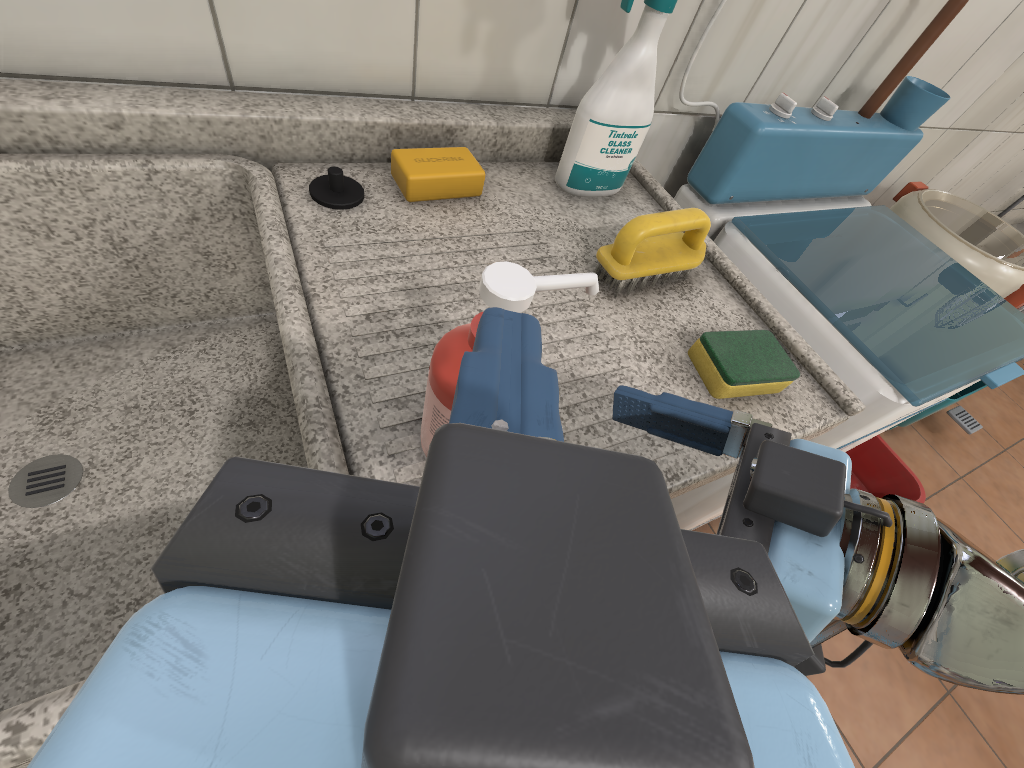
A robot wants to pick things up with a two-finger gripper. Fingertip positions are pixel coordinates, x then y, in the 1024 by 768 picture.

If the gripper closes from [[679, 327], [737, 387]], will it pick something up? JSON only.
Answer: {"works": false, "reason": "finger_hits_object"}

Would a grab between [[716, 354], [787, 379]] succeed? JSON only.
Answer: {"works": false, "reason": "finger_hits_object"}

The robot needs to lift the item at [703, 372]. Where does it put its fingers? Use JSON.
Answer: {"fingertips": [[689, 341], [751, 402]]}

